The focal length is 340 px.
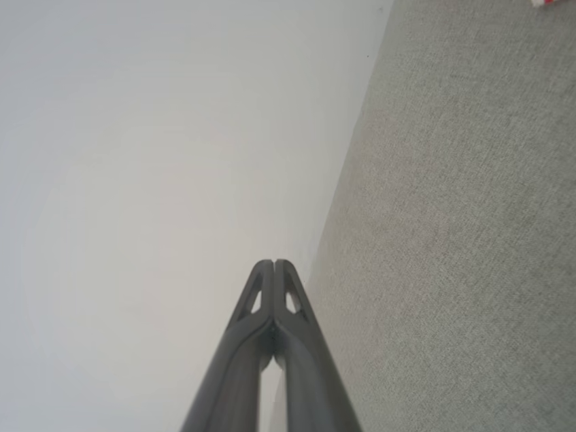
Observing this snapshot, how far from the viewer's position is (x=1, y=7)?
0.384 meters

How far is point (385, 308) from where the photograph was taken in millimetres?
251

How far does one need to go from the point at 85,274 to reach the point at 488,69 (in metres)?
0.659

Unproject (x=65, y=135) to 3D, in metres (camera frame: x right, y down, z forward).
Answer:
(-0.335, -0.122, 0.478)

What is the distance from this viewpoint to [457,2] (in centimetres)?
21.5

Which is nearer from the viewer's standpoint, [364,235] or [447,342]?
[447,342]

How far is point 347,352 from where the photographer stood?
30.8 centimetres

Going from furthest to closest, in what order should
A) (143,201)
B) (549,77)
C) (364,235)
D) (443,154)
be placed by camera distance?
1. (143,201)
2. (364,235)
3. (443,154)
4. (549,77)

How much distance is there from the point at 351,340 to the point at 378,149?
172 mm

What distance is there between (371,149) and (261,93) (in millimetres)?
278

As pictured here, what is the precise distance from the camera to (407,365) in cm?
22.0

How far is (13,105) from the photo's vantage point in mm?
443

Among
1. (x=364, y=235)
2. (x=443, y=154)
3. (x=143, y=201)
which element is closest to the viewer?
(x=443, y=154)

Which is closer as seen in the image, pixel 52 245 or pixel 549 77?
pixel 549 77

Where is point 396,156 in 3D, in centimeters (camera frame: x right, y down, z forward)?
(8.5, -4.6, 26.6)

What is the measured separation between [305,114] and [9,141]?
456mm

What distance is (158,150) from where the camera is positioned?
51.7 cm

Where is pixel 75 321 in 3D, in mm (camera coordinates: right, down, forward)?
(-421, 210, 635)

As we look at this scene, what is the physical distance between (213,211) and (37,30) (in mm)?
357

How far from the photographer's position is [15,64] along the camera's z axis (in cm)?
41.9

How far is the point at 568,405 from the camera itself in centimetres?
12.7

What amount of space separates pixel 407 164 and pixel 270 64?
1.140ft

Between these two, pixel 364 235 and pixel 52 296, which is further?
pixel 52 296
